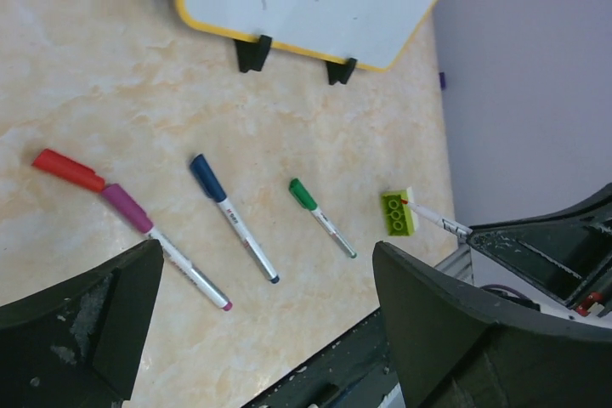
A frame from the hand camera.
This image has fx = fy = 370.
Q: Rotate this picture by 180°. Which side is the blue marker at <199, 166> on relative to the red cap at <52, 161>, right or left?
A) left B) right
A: A
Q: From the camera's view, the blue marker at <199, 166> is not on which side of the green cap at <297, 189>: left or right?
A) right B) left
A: A
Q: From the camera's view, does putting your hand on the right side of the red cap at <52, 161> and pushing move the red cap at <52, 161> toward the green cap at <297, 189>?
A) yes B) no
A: B
